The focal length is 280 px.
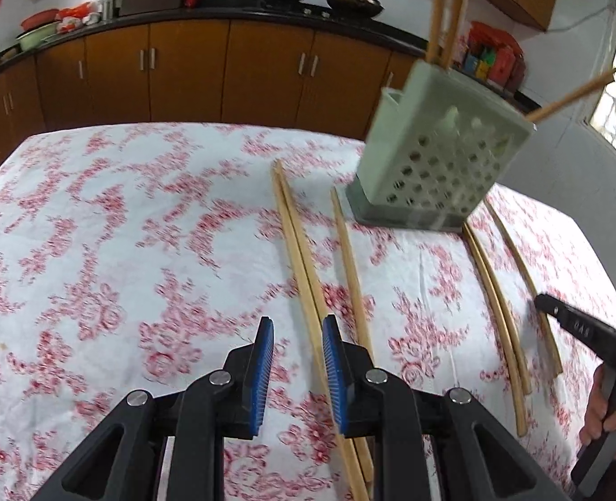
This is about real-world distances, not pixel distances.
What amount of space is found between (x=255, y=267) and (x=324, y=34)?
1204 mm

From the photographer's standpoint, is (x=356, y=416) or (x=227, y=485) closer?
(x=356, y=416)

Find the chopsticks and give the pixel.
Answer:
(456,23)

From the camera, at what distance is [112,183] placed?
191 millimetres

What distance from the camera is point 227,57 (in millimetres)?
946

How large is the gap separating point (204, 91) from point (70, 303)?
4.079 ft

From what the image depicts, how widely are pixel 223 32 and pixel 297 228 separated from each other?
1161 millimetres

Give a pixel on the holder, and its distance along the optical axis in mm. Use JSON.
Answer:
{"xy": [439, 165], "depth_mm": 185}

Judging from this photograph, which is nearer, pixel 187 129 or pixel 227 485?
pixel 227 485

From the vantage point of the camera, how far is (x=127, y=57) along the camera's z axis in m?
0.812

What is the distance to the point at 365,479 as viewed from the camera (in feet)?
0.328

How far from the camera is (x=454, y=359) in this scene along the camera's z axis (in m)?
0.158

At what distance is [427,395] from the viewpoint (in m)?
0.074

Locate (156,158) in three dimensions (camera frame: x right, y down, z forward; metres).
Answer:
(-0.141, -0.087, 0.221)

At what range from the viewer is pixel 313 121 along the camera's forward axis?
1256 mm

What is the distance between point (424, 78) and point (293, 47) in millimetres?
1136

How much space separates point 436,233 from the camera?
0.244m

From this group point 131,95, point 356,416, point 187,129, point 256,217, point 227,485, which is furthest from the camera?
point 131,95

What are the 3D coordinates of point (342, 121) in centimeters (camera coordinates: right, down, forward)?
(17.5, -64.4, 126.9)
